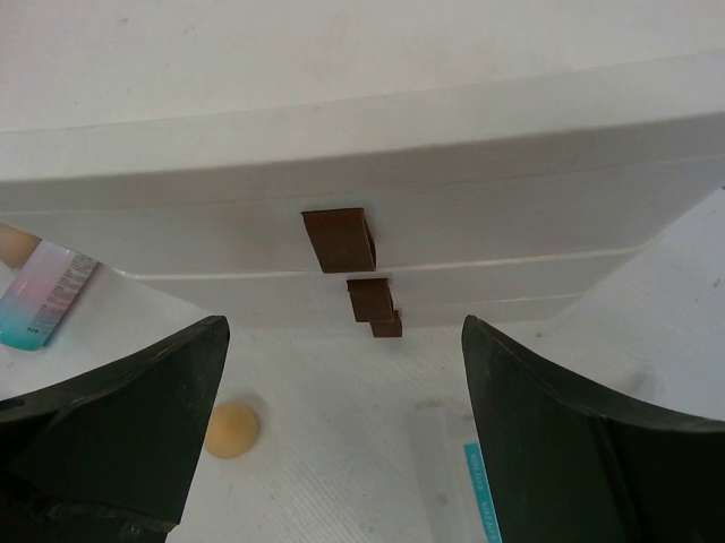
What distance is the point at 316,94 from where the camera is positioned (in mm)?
125

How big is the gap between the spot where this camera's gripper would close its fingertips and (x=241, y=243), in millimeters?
53

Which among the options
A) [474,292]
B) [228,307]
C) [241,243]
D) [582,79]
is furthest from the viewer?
[228,307]

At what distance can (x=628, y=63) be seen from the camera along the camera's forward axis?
10.3 cm

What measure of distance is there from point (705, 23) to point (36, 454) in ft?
0.555

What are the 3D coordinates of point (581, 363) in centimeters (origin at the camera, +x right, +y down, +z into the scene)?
(15.7, 6.2, 31.7)

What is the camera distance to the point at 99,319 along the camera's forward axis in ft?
1.272

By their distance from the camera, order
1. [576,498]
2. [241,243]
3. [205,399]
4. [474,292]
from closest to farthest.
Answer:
[576,498], [205,399], [241,243], [474,292]

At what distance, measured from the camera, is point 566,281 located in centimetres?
22.3

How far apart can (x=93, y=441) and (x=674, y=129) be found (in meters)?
0.136

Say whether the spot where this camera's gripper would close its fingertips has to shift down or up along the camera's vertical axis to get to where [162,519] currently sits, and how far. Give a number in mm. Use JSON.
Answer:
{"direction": "down", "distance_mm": 40}

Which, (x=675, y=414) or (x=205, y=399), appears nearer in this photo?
(x=675, y=414)

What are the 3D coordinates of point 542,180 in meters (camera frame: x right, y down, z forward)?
(0.050, -0.027, 0.122)

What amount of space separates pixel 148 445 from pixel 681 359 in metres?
0.344

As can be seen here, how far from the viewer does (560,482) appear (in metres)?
0.078

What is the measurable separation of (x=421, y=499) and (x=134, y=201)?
0.274m

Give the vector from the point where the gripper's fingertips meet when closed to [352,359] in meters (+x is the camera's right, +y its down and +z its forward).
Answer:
(-0.001, 0.046, 0.194)

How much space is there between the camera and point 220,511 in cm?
32.8

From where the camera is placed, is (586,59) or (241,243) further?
(241,243)

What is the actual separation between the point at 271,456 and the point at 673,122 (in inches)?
12.64

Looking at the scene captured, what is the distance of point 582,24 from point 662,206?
0.207 feet

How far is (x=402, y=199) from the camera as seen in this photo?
133mm

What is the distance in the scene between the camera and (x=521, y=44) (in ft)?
0.392

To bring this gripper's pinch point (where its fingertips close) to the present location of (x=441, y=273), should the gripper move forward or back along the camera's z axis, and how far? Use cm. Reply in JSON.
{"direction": "forward", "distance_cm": 5.6}

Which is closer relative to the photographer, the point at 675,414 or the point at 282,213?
the point at 675,414

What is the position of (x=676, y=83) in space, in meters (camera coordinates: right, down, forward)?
(0.071, -0.044, 0.099)

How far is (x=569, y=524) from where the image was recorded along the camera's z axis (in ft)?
0.248
